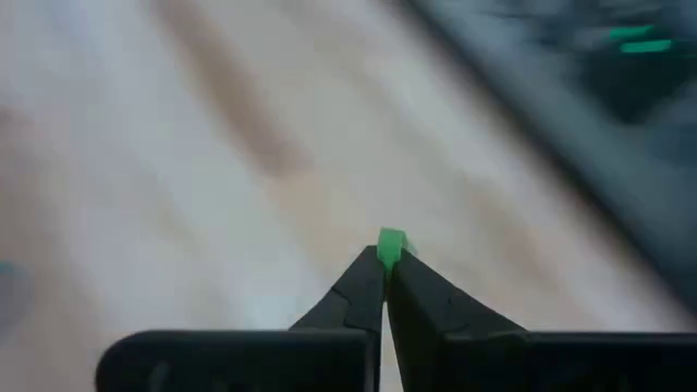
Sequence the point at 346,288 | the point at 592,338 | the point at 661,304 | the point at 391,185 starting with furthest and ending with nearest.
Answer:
the point at 661,304 > the point at 391,185 > the point at 346,288 > the point at 592,338

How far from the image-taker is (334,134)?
24.2cm

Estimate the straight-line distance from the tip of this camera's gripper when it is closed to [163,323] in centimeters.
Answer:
10.8

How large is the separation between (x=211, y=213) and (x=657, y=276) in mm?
328

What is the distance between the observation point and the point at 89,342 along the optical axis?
143 mm

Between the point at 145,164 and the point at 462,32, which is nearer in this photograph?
the point at 145,164

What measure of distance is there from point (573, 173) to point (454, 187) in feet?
0.407

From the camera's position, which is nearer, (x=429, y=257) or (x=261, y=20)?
(x=429, y=257)

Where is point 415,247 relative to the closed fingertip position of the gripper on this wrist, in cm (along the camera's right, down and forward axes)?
(3.0, 1.1, 10.9)

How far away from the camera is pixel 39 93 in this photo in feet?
0.616

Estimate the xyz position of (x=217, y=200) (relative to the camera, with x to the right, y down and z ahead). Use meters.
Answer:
(-0.071, 0.001, 0.191)

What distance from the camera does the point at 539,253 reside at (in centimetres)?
25.0

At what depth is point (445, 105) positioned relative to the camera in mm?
298

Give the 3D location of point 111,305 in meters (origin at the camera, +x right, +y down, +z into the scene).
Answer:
(-0.102, 0.046, 0.151)

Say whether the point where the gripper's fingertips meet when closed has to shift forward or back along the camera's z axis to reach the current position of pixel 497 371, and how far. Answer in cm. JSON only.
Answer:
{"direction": "back", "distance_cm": 6.7}

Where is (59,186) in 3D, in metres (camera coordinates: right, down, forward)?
(-0.138, -0.006, 0.168)

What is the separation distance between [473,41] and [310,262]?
296 mm

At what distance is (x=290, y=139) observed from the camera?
0.745 ft

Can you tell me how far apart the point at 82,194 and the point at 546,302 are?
27.3cm

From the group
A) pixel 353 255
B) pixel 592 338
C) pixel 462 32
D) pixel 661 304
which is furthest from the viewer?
pixel 462 32

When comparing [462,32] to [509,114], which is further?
[462,32]

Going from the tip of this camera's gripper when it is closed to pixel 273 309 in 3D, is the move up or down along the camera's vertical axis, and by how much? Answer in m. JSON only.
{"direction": "down", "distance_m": 0.035}

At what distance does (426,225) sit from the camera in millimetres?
229

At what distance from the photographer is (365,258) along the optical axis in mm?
95

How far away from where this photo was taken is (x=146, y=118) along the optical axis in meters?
0.201

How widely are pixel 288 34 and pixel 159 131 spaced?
13.3cm
